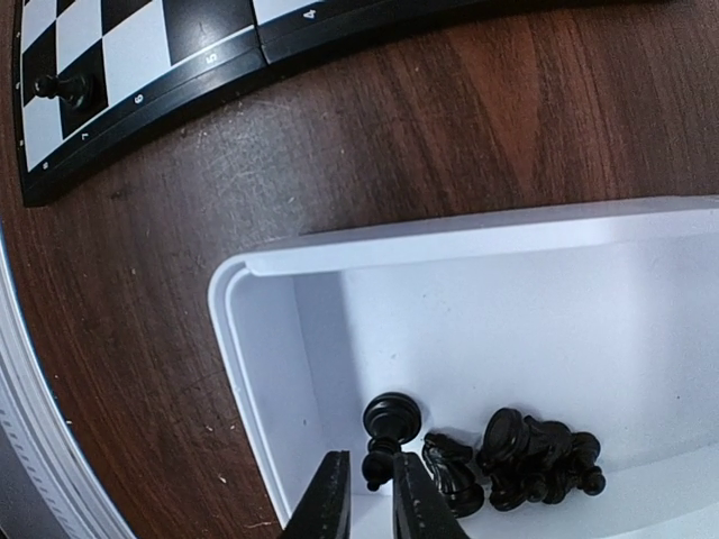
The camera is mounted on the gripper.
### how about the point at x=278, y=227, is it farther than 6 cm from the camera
Yes

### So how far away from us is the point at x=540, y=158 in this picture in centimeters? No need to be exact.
Close to 10 cm.

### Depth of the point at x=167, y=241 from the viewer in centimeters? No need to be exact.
Around 13 cm.

